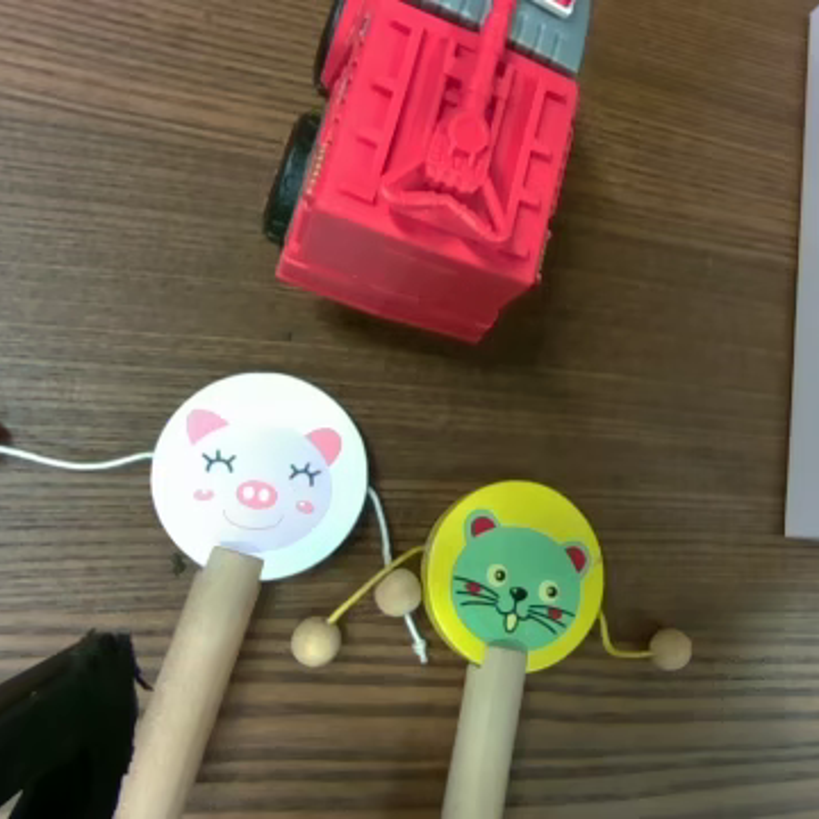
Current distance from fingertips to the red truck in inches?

roughly 3.4in

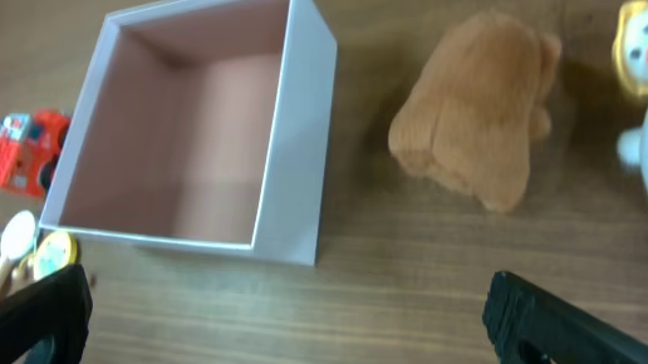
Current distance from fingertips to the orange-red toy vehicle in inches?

roughly 16.0in

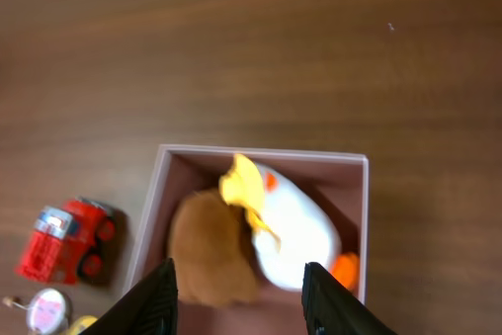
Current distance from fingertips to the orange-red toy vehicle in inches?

roughly 12.7in

